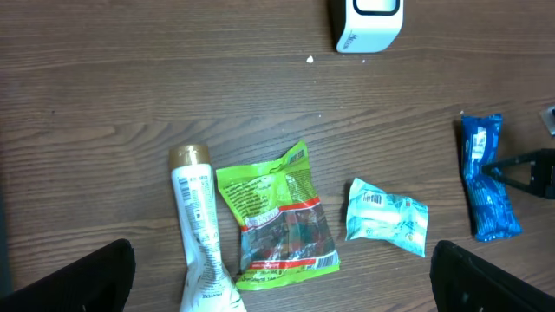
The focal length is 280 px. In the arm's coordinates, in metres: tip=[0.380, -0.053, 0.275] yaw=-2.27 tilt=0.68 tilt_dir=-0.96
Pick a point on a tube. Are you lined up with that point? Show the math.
Tube: at (211, 293)
Going straight down, the gripper lands at: (233, 223)
Gap right in the picture ≈ -0.024 m
Gap up in the picture ≈ -0.071 m
Picture right, in the arm's axes = (cos(yaw), sin(yaw)) = (cos(-2.27), sin(-2.27)) = (-0.644, -0.765)
Picture up, in the arm's axes = (-sin(yaw), cos(yaw)) = (0.765, -0.644)
Move = gap right × picture right + gap up × picture up = -0.024 × (-0.644, -0.765) + (-0.071) × (0.765, -0.644) = (-0.039, 0.064) m
Target = tip + move = (0.380, -0.053) + (-0.039, 0.064) = (0.341, 0.011) m
Distance to move = √((-0.039)² + 0.064²) = 0.075 m
Lined up (within 0.02 m)? 0.075 ≥ 0.02, so no
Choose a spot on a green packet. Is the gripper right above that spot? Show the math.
Green packet: at (290, 255)
Going straight down, the gripper lands at: (233, 223)
Gap right in the picture ≈ 0.069 m
Gap up in the picture ≈ -0.036 m
Picture right, in the arm's axes = (cos(yaw), sin(yaw)) = (cos(-2.27), sin(-2.27)) = (-0.644, -0.765)
Picture up, in the arm's axes = (-sin(yaw), cos(yaw)) = (0.765, -0.644)
Move = gap right × picture right + gap up × picture up = 0.069 × (-0.644, -0.765) + (-0.036) × (0.765, -0.644) = (-0.072, -0.030) m
Target = tip + move = (0.380, -0.053) + (-0.072, -0.030) = (0.308, -0.083) m
Distance to move = √((-0.072)² + (-0.030)²) = 0.078 m
Lined up (within 0.02 m)? 0.078 ≥ 0.02, so no
